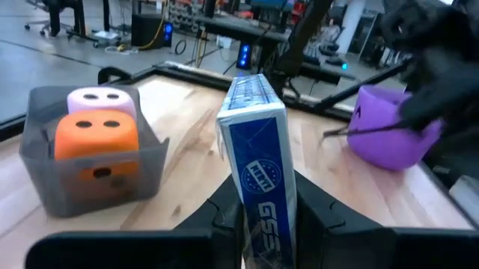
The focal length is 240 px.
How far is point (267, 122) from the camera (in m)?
0.069
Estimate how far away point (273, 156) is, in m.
0.072
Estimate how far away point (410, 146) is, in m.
0.457
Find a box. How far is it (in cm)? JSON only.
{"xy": [251, 115], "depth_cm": 6.9}
